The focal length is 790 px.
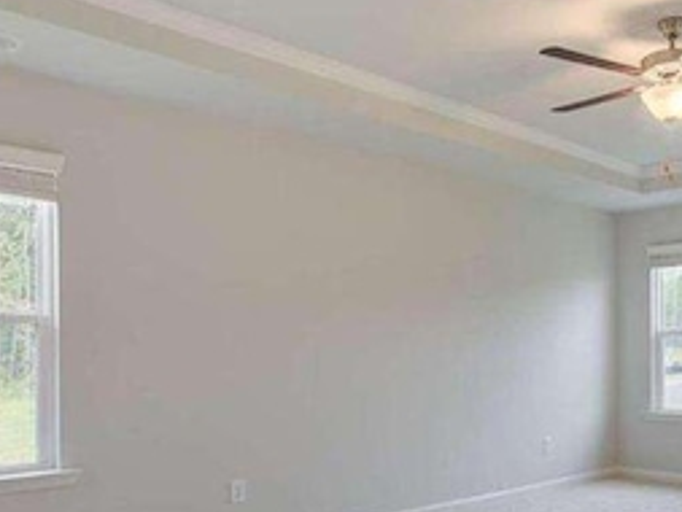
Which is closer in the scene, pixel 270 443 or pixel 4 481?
pixel 4 481

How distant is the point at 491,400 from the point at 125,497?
289 centimetres

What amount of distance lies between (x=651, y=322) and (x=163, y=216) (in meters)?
4.47

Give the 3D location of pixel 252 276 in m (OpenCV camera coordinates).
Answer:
(-0.48, 0.14, 4.66)

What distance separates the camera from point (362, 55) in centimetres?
412

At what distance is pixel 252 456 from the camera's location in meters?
4.54

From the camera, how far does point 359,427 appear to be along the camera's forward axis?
16.6 feet

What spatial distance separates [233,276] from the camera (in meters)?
4.58

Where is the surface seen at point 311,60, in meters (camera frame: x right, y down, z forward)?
(-0.12, -0.96, 4.19)

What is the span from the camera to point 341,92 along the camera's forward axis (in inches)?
172

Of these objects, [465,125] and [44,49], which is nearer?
[44,49]

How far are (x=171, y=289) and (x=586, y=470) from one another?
416cm

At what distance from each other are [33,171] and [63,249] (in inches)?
14.8

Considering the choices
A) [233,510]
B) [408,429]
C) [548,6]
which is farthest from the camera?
[408,429]

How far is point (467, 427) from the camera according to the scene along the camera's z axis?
5686mm

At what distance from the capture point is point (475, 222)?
592 centimetres

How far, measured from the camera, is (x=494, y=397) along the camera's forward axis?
19.3 ft

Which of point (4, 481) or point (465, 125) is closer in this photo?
point (4, 481)

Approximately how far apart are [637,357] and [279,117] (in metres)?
4.12

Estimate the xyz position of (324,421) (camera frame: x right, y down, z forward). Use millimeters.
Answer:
(-85, 1048, 4883)

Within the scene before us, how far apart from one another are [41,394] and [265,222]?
1.54 meters

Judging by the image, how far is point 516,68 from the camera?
164 inches

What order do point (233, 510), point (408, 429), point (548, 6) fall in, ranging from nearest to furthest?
point (548, 6) → point (233, 510) → point (408, 429)
